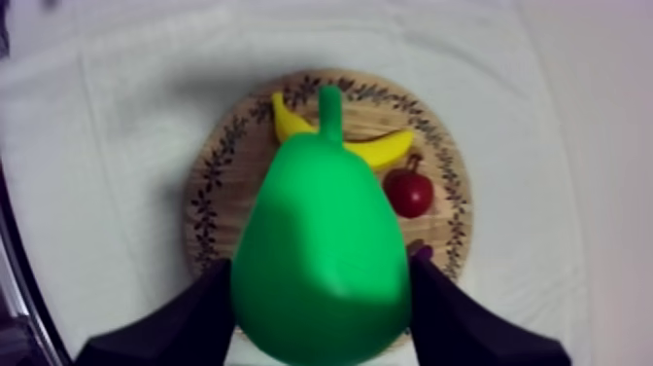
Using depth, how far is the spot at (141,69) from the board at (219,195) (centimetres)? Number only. 14.8
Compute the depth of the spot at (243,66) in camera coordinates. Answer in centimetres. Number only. 35.0
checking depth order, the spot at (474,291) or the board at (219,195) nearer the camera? board at (219,195)
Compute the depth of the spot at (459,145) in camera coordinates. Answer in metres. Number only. 0.418
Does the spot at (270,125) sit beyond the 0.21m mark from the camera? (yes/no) yes
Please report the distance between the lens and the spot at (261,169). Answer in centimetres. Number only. 35.4
